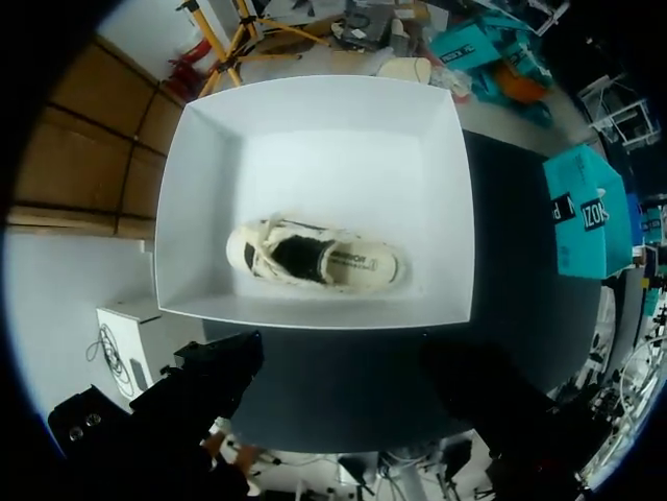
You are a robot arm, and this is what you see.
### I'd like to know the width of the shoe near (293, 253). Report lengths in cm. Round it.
7

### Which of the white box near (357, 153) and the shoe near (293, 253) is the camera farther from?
white box

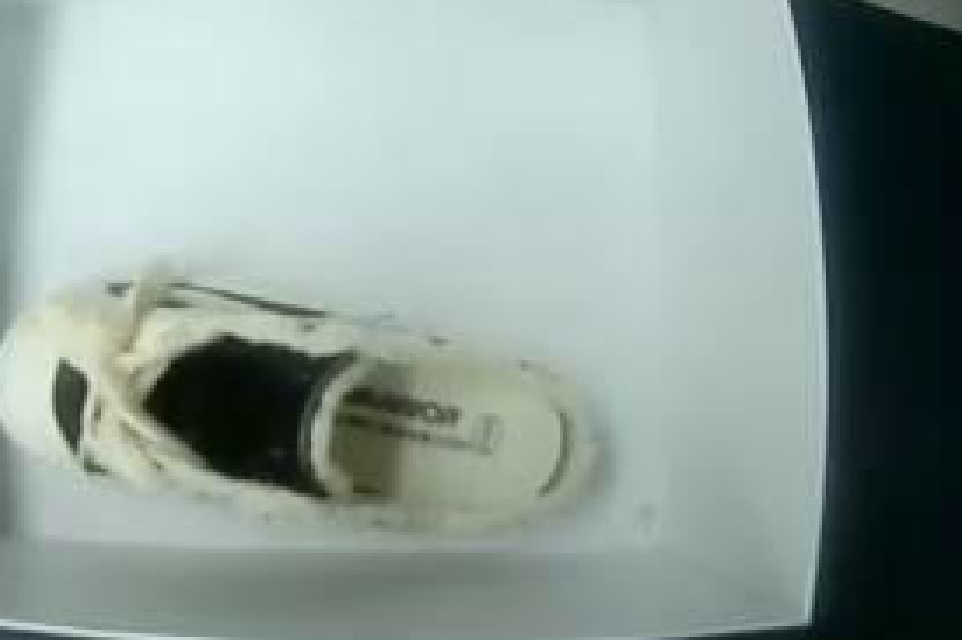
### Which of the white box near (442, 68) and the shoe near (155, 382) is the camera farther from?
white box

